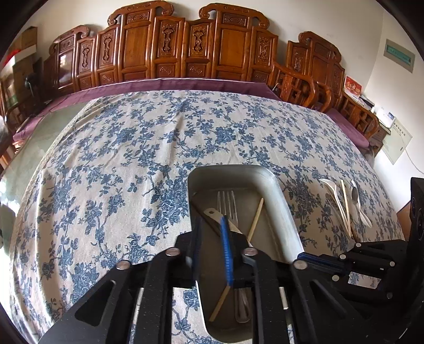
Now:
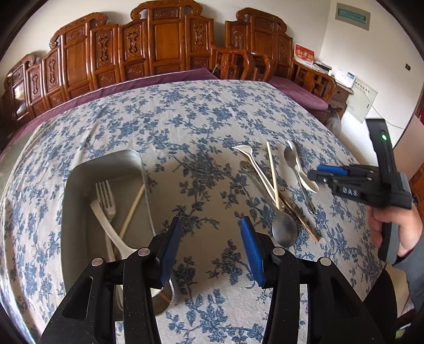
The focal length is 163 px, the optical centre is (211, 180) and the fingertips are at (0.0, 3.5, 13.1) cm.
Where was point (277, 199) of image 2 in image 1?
[349, 229]
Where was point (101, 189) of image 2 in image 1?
[224, 199]
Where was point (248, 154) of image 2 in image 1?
[333, 189]
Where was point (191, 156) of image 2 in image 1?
[292, 181]
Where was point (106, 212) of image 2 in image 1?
[232, 222]
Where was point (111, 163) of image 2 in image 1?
[233, 174]
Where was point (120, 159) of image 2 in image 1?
[245, 172]
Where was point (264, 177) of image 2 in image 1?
[342, 211]
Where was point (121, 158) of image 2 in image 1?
[246, 172]
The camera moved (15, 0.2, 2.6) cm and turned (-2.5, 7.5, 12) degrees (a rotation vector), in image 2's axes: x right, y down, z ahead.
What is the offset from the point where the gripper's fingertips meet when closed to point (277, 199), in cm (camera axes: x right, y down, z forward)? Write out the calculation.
Same point in image 1: (349, 229)
Lens distortion: too large to triangulate
Estimated depth ≈ 23.4 cm
Right of the camera ≈ 10.1 cm
Down from the camera ≈ 3.0 cm
Offset = (right, down, depth) − fingertips = (10.1, 3.0, 23.4) − (0.0, 3.5, 13.1) = (10.1, -0.5, 10.3) cm
Between the fingers? no
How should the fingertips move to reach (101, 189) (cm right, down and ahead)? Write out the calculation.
Same point in image 1: (224, 199)
Lens distortion: too large to triangulate
Estimated depth ≈ 20.0 cm
Right of the camera ≈ -16.2 cm
Down from the camera ≈ 1.3 cm
Offset = (right, down, depth) − fingertips = (-16.2, 1.3, 20.0) − (0.0, 3.5, 13.1) = (-16.2, -2.2, 6.9) cm
Between the fingers? no
